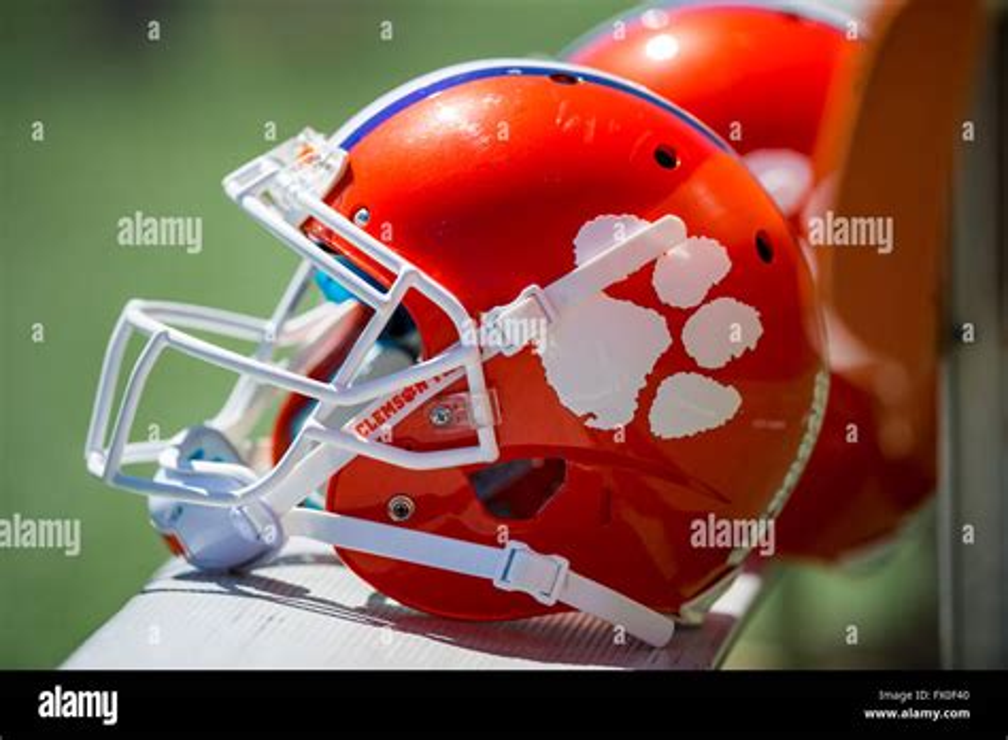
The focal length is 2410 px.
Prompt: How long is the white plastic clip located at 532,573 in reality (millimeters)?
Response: 37

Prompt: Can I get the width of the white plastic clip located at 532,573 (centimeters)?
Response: 2.2

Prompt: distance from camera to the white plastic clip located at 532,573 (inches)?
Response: 52.1

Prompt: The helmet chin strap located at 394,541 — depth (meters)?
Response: 1.331

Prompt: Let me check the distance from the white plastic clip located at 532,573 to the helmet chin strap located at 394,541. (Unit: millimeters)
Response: 79

